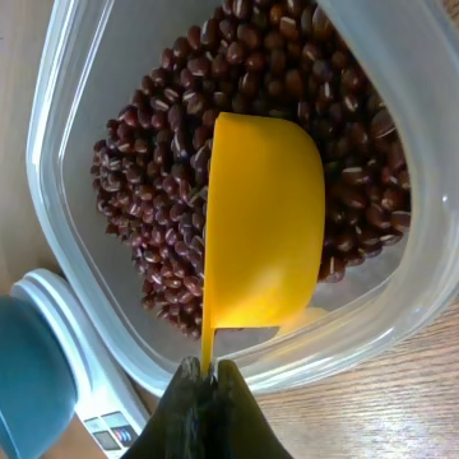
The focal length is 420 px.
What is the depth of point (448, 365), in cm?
15.0
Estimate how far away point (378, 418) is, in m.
0.182
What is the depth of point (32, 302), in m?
0.378
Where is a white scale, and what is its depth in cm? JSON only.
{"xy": [111, 412], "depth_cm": 37.6}
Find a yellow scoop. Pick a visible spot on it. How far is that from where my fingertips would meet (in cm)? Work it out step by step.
Where the fingertips would meet: at (213, 380), depth ≈ 9.5 cm
Yellow scoop: at (267, 196), depth ≈ 9.8 cm
Ahead = object depth − fingertip depth = 9.8 − 9.5 = 0.3 cm
Right of the fingertips ≈ 1.3 cm
Down from the fingertips ≈ -4.2 cm
Straight-line distance = √(ahead² + right² + down²) = √(0.3² + 1.3² + (-4.2)²) = 4.4 cm
